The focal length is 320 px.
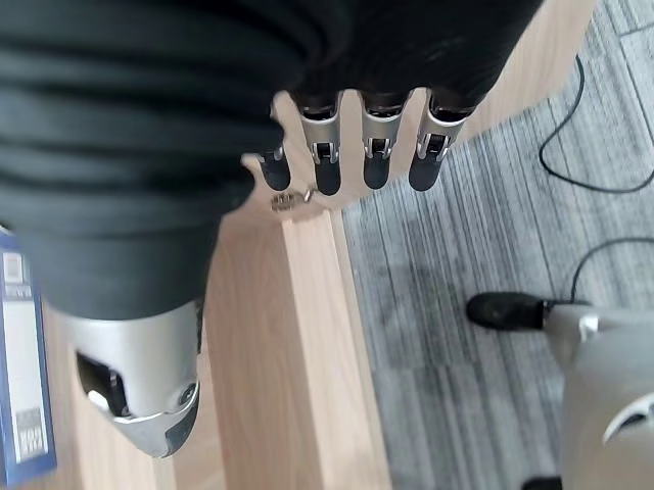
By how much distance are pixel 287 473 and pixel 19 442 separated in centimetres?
46.1

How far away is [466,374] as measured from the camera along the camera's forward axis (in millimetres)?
565

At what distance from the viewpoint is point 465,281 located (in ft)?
1.870

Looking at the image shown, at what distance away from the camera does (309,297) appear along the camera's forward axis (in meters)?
0.627

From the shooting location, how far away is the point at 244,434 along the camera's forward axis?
2.212ft

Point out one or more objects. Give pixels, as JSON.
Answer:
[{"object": "blue folder", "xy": [21, 357]}]

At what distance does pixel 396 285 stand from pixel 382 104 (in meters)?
0.528

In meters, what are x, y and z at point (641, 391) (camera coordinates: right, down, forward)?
(0.222, 0.087, 0.210)

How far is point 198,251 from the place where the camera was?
2.24 inches

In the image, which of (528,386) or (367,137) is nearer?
(367,137)

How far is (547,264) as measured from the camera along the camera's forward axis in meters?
0.519

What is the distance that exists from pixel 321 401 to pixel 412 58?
61.7 cm

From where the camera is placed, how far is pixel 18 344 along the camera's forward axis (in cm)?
32.3

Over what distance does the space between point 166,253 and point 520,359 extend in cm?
62.6

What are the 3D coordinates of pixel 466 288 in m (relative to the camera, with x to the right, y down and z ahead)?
(0.275, 0.048, 0.569)

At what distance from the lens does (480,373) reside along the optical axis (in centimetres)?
55.6

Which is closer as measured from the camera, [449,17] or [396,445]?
[449,17]
